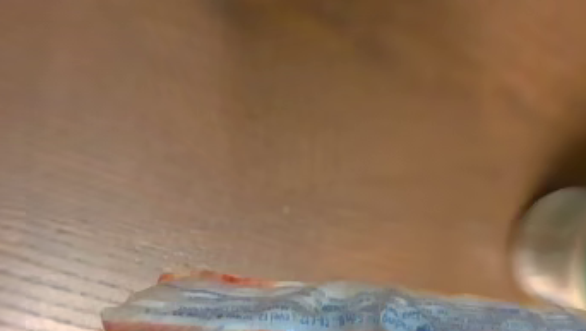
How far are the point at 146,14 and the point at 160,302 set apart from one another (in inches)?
8.32

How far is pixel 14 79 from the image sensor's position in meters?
0.254

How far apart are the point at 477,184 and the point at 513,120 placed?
0.132 feet

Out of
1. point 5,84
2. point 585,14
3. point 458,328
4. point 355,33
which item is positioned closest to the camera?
point 458,328

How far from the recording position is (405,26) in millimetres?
281

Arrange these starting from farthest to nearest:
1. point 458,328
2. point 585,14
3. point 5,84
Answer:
point 585,14 > point 5,84 > point 458,328

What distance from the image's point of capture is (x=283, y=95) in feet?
0.896

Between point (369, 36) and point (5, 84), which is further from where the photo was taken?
point (369, 36)

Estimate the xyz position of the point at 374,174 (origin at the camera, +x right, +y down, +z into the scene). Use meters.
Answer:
(0.042, 0.005, 0.282)

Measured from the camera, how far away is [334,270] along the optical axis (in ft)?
0.922

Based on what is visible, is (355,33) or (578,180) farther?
(578,180)

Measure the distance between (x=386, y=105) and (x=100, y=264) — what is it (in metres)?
0.156

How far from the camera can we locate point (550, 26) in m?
0.295

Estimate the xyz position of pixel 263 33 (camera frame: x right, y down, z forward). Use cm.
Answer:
(-1.3, -6.2, 27.0)

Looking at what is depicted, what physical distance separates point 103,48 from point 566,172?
24.8 cm

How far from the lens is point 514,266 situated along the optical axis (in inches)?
11.75

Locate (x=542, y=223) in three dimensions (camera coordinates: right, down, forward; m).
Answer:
(0.133, 0.031, 0.282)

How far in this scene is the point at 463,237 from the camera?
0.292 meters

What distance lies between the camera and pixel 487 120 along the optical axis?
0.956 ft

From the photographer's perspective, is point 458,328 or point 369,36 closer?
point 458,328

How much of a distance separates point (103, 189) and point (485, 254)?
7.76 inches

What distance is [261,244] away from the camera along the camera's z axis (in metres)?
0.274

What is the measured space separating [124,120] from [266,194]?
7.2 cm
